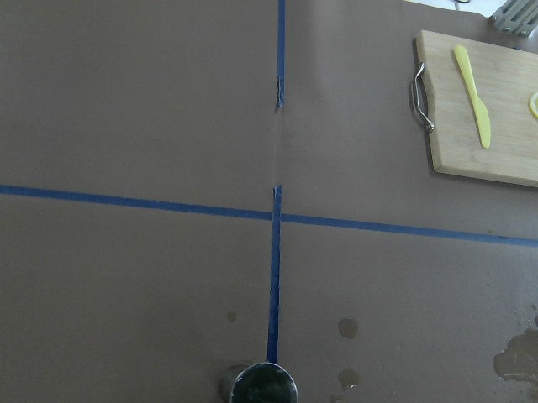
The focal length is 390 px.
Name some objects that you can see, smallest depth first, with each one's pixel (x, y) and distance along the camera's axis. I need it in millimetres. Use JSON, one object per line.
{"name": "yellow plastic knife", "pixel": [461, 54], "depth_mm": 581}
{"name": "wooden cutting board", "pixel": [506, 79], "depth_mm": 592}

